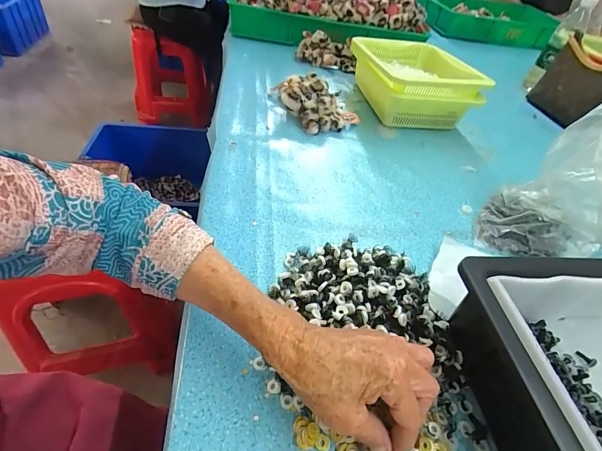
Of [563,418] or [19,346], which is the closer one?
[563,418]

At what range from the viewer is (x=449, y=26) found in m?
1.132

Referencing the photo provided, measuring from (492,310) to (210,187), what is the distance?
36.0 centimetres

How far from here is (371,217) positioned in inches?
18.35

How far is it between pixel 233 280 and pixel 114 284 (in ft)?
1.856

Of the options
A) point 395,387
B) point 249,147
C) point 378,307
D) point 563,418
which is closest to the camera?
point 395,387

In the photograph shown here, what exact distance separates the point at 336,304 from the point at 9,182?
27.9cm

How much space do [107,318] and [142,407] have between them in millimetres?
811

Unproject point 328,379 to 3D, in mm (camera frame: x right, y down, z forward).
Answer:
(19, 107, 230)

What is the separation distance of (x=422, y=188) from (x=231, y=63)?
61.9 cm

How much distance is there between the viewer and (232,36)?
2.884ft

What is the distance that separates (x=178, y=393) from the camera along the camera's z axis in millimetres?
280

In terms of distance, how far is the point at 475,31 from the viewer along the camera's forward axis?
3.667ft

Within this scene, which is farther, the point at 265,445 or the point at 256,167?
the point at 256,167

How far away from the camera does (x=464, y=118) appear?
71.1 centimetres

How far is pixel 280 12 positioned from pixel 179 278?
805mm

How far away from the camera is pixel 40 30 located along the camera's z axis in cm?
195.7

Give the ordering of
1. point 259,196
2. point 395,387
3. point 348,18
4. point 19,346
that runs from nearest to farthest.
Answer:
1. point 395,387
2. point 259,196
3. point 19,346
4. point 348,18

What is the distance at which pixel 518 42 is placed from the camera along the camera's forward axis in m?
1.126

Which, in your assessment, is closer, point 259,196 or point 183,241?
point 183,241

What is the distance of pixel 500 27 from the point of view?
3.644 feet

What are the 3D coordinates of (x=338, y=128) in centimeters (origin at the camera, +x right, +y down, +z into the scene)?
(6.9, -17.8, 61.3)

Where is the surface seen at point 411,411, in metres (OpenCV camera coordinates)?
(0.078, 0.131, 0.235)
